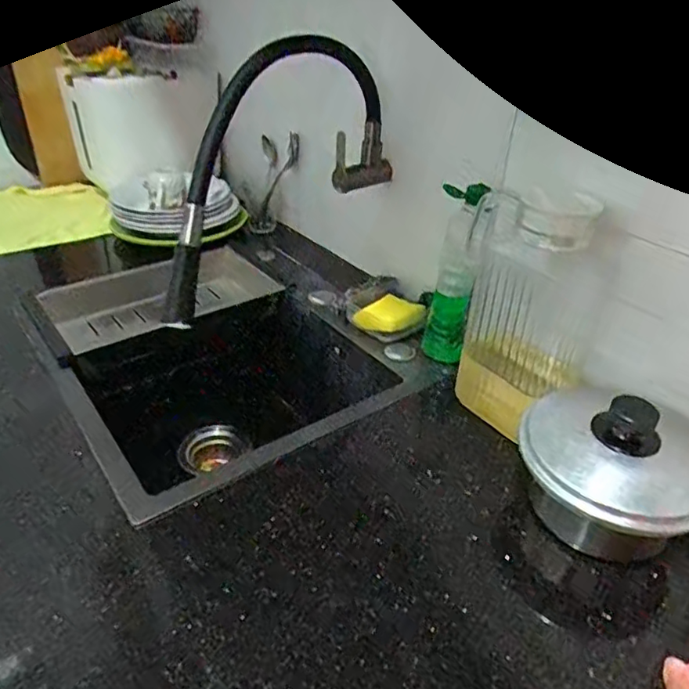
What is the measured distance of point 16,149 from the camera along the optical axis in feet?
3.89

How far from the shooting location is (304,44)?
66.1 cm

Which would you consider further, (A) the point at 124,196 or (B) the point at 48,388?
(A) the point at 124,196

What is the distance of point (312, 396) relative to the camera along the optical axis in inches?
39.30

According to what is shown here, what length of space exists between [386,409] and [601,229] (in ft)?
0.98

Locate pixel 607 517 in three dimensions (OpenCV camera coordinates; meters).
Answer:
(0.212, 0.139, 0.467)

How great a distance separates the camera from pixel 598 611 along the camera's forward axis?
0.48m

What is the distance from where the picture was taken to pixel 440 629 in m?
0.46

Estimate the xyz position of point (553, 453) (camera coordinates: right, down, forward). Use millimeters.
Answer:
(182, 95, 503)

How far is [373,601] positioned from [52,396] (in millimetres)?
487

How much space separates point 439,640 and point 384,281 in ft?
1.69

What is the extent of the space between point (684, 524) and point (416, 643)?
0.23 m

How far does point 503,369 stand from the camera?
608 mm

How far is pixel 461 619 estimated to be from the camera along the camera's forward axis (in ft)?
1.53

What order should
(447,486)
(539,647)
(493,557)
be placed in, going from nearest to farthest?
(539,647)
(493,557)
(447,486)

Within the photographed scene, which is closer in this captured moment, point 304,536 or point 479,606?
point 479,606

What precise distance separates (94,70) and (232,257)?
42.3 cm

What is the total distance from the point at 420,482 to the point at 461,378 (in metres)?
0.14

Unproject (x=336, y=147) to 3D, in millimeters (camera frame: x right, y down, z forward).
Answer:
(-11, -266, 781)

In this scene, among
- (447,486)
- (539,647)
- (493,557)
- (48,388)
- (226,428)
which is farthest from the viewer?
(226,428)

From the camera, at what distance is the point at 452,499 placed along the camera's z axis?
57.1 centimetres

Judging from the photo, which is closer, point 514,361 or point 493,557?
point 493,557

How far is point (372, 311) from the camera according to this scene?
794mm
